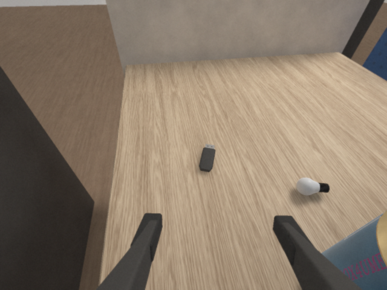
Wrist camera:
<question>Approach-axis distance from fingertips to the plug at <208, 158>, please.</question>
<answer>about 17.5 cm</answer>
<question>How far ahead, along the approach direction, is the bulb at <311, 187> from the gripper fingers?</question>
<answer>about 12.8 cm</answer>
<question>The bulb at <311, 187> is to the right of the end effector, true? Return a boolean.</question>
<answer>true</answer>
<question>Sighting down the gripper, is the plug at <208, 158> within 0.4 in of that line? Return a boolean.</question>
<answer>false</answer>
